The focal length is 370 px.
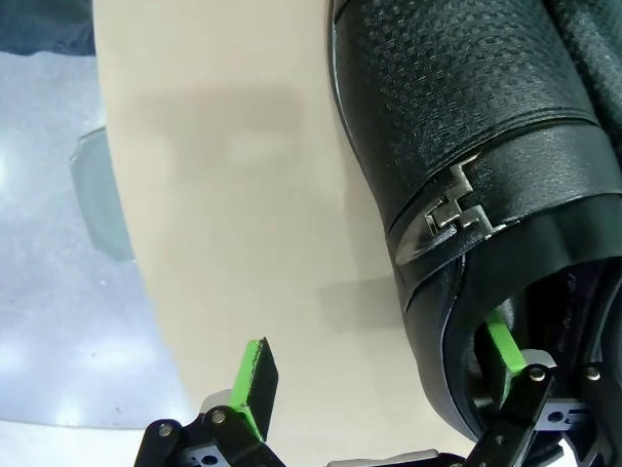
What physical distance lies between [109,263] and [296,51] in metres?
1.19

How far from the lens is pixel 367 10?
0.12 metres

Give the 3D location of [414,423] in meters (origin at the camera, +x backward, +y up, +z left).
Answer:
(-0.238, -0.137, -0.074)

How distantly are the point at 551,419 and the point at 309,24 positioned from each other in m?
0.17

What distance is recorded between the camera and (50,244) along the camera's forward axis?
107.0 centimetres

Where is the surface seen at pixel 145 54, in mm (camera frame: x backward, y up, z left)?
(-141, 80, 74)

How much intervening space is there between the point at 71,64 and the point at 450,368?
1.23 meters

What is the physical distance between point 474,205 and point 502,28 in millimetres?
61

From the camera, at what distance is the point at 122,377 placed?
1.29 meters

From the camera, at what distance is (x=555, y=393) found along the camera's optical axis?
3.27 inches

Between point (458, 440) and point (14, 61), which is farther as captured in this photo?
point (14, 61)

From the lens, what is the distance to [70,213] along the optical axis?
3.427ft

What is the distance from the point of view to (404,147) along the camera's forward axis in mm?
119

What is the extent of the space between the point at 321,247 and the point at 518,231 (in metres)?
0.11

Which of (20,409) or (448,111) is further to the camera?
(20,409)

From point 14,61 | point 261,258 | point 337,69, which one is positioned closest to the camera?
point 337,69

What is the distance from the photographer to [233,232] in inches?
6.85

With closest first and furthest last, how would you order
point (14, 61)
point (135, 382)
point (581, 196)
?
1. point (581, 196)
2. point (14, 61)
3. point (135, 382)

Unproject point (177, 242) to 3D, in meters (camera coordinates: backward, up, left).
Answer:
(-0.172, -0.004, 0.065)

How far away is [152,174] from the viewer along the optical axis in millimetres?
160

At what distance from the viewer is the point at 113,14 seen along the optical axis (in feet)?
0.43

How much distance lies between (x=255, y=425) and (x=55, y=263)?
1331 mm

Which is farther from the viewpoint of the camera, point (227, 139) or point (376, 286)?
point (376, 286)
